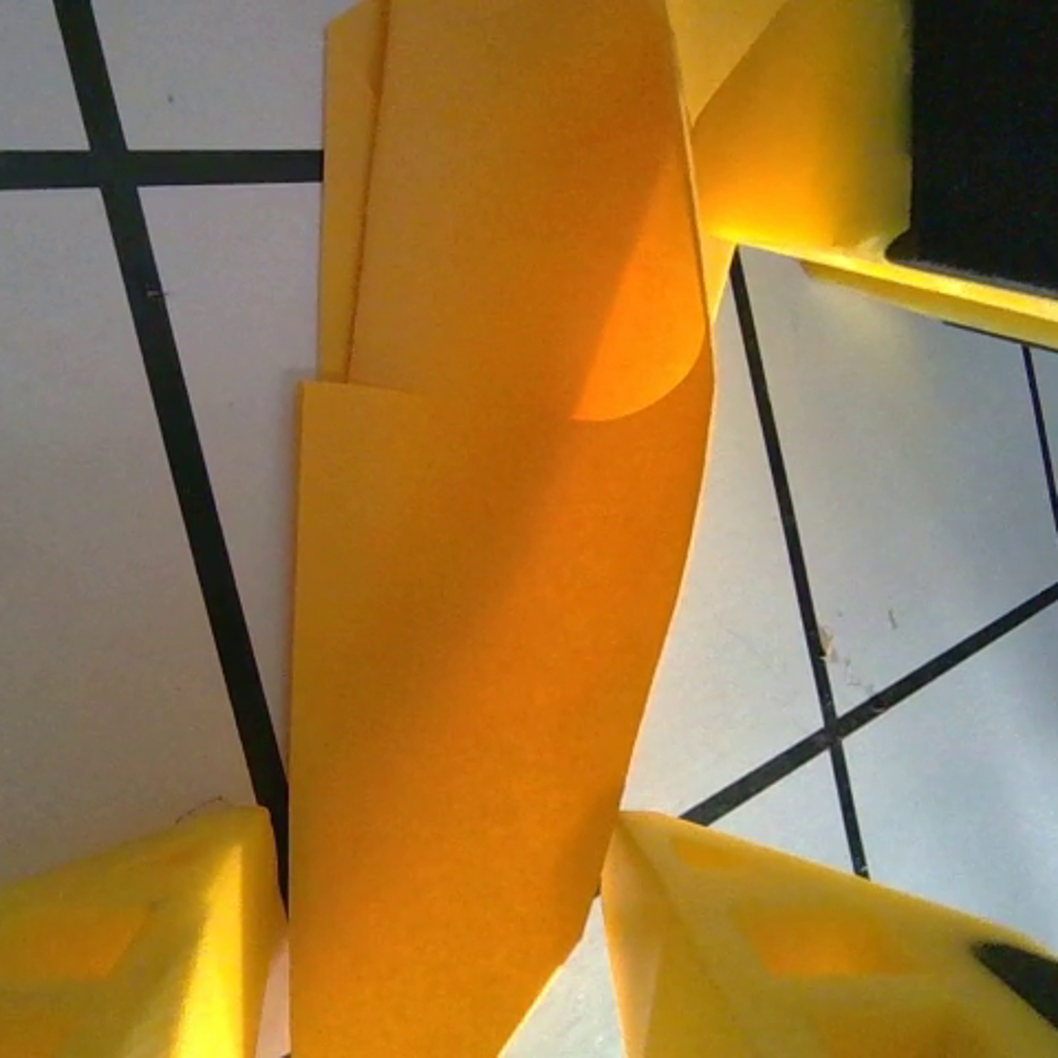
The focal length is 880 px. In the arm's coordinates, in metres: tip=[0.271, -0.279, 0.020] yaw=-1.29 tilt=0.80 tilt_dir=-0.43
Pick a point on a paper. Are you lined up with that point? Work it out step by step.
Paper: at (494, 552)
Spot straight below the gripper: (390, 834)
Gap right in the image ≈ 0.012 m
Gap up in the image ≈ 0.033 m
Image right, in the arm's axes = (cos(yaw), sin(yaw)) = (cos(-1.29), sin(-1.29)) = (0.277, -0.961)
Image up, in the arm's axes = (-sin(yaw), cos(yaw)) = (0.961, 0.277)
Move = gap right × image right + gap up × image up = 0.012 × (0.277, -0.961) + 0.033 × (0.961, 0.277) = (0.035, -0.002) m
New position = tip + move = (0.271, -0.279) + (0.035, -0.002) = (0.306, -0.281) m
Length of the move = √(0.035² + (-0.002)²) = 0.035 m
Lined up (within 0.02 m)? 0.035 ≥ 0.02, so no
